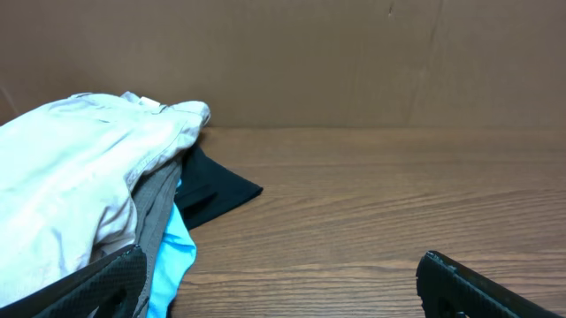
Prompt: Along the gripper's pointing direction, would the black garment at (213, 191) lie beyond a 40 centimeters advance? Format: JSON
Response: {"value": false}

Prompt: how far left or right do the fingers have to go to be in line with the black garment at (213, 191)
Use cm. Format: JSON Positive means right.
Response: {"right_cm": -9.9}

